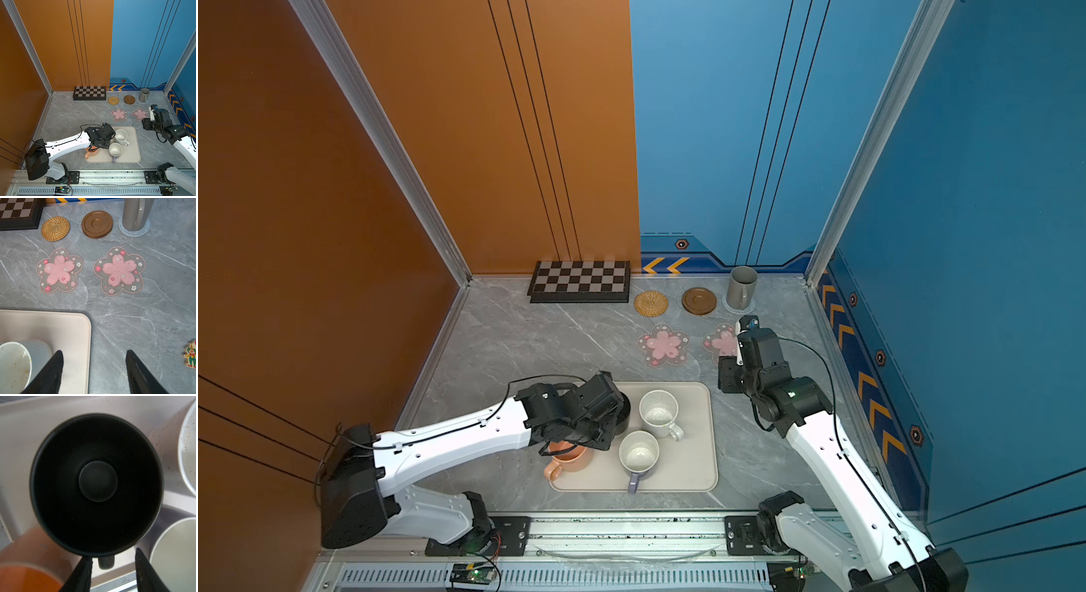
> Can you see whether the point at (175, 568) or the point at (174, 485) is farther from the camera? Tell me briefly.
The point at (175, 568) is further away.
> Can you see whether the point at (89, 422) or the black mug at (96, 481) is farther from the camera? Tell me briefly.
The black mug at (96, 481) is further away.
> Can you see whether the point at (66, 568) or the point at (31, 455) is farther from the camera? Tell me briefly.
The point at (31, 455) is further away.
